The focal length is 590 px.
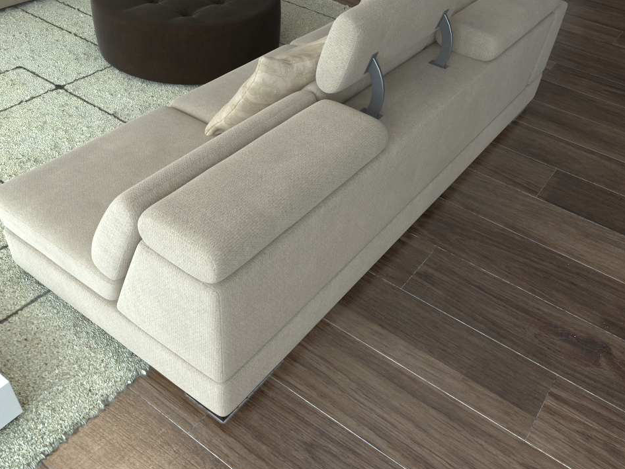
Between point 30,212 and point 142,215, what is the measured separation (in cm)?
62

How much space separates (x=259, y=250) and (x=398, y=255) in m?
1.04

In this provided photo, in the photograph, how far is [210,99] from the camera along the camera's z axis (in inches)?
92.1

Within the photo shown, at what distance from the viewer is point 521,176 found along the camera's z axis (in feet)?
9.12

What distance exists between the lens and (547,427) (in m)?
1.79

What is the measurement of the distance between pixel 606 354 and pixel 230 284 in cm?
141

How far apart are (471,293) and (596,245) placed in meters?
0.67

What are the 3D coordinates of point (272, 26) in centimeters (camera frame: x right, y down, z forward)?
(-22, -115, 324)

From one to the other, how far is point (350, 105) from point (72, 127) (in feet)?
4.88

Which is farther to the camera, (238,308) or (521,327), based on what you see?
(521,327)

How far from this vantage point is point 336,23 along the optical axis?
1.68m

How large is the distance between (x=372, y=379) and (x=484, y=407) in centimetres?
36

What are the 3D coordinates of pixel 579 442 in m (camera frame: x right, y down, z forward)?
(0.80, 0.63, 1.76)

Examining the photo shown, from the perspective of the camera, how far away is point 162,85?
313 centimetres

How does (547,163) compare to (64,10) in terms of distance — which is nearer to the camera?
(547,163)

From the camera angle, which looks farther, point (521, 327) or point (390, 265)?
point (390, 265)

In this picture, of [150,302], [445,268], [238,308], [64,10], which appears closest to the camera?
[238,308]

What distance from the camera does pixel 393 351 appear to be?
6.44ft

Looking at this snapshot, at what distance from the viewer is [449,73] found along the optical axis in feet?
7.28

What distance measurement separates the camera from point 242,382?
165 centimetres

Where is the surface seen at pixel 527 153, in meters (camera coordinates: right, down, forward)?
(1.08, -0.41, 2.94)

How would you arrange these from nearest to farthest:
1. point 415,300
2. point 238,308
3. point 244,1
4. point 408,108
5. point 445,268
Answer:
1. point 238,308
2. point 408,108
3. point 415,300
4. point 445,268
5. point 244,1

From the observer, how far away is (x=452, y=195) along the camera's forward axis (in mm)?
2632
